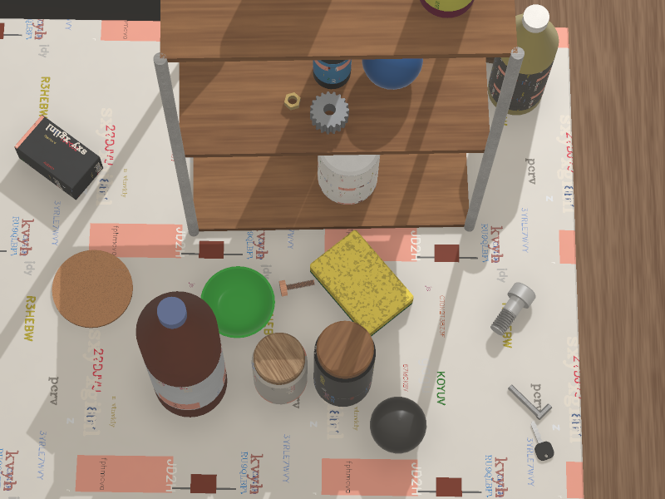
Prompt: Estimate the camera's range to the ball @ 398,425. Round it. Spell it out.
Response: Two hundred one centimetres

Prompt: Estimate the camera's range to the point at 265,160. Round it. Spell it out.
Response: Two hundred seventeen centimetres

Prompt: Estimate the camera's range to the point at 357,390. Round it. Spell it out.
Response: Two hundred one centimetres

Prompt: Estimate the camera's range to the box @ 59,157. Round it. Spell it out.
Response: Two hundred thirteen centimetres

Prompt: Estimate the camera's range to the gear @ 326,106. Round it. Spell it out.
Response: One hundred ninety centimetres

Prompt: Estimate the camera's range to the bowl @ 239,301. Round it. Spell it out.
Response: Two hundred twelve centimetres

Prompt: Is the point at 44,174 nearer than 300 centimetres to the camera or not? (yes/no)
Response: Yes

